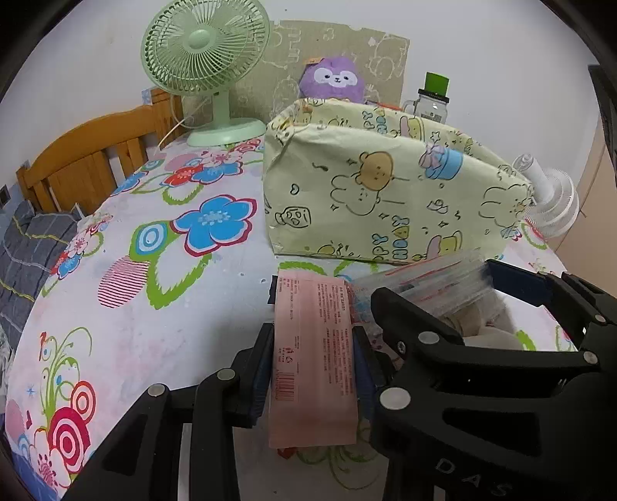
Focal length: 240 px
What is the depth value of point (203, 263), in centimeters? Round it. 17 cm.
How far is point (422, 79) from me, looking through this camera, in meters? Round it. 0.41 m.
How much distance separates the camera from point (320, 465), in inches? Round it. 3 in.
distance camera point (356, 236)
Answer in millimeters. 158 mm.
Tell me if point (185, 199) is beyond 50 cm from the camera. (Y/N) N.
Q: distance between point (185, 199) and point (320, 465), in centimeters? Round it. 27 cm.
